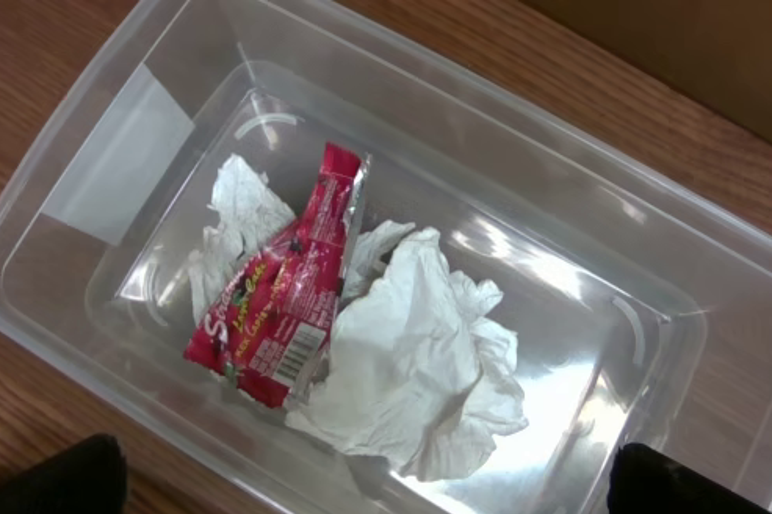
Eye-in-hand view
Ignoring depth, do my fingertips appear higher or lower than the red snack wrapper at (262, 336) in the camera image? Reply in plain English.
The fingertips are lower in the camera image.
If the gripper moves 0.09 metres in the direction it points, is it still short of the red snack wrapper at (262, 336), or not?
yes
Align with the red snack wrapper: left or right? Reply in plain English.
Left, judging by the image.
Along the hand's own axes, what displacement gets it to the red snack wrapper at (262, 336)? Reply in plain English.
It's 0.055 metres to the left, 0.068 metres down and 0.154 metres forward.
